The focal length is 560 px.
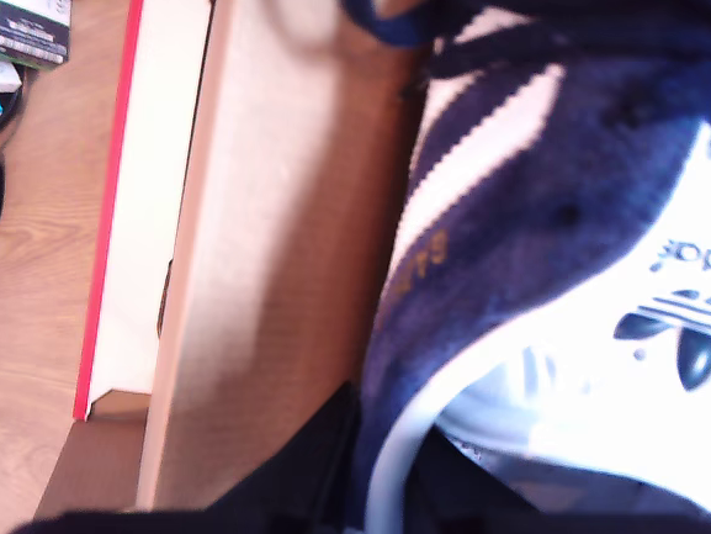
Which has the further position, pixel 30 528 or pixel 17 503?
pixel 17 503

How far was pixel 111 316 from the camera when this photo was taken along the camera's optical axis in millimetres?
312

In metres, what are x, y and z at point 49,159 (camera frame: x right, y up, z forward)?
(-0.244, 0.086, 0.454)

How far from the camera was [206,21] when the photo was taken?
297 mm

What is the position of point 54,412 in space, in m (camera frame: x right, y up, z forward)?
(-0.225, -0.109, 0.422)

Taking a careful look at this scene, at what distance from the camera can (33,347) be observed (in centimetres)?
45.2

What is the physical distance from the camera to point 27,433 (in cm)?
44.8

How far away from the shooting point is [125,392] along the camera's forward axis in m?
0.318

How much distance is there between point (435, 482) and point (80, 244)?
0.394 m

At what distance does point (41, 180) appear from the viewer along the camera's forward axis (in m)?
0.462

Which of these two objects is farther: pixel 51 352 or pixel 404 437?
pixel 51 352

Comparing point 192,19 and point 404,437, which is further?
point 192,19

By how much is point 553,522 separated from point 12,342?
0.525 metres

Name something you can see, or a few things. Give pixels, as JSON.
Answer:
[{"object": "blue shoe", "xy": [536, 217]}]

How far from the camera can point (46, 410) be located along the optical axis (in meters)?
0.431

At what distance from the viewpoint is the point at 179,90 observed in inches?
11.78

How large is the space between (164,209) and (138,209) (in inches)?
0.53

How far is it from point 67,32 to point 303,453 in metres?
0.461
